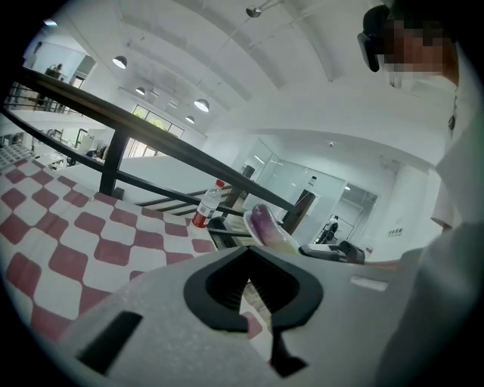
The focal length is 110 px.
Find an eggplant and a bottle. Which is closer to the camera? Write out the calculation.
Eggplant: pixel (269, 231), depth ≈ 17.8 cm
Bottle: pixel (212, 198), depth ≈ 41.6 cm
Depths: 17.8 < 41.6
Closer: eggplant
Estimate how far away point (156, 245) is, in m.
0.274
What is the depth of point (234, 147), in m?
3.650
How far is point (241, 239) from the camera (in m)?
2.505
